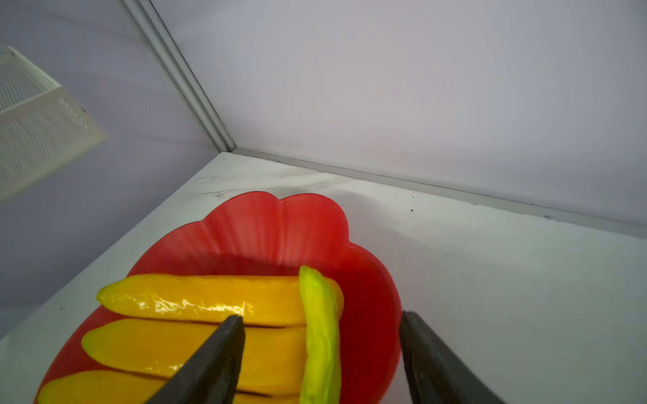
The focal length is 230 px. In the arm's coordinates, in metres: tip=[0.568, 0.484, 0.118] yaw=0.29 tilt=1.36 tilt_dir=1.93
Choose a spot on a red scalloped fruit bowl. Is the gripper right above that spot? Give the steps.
Red scalloped fruit bowl: at (261, 234)
Spot straight below the gripper: (346, 365)
Offset right in the image ≈ -0.078 m
Offset up in the image ≈ 0.113 m
Image right, in the arm's axes = (cos(yaw), sin(yaw)) = (cos(0.29), sin(0.29)) = (0.958, 0.286)
Image up, in the arm's axes = (-sin(yaw), cos(yaw)) = (-0.286, 0.958)
Move = offset right * image right + offset up * image up = -0.078 * (0.958, 0.286) + 0.113 * (-0.286, 0.958) = (-0.107, 0.086) m
Target = tip + move = (0.568, 0.484) + (-0.107, 0.086) = (0.461, 0.570) m
Length of the move = sqrt((-0.107)^2 + 0.086^2) = 0.137 m
Lined up (within 0.02 m)? 0.137 >= 0.02, so no
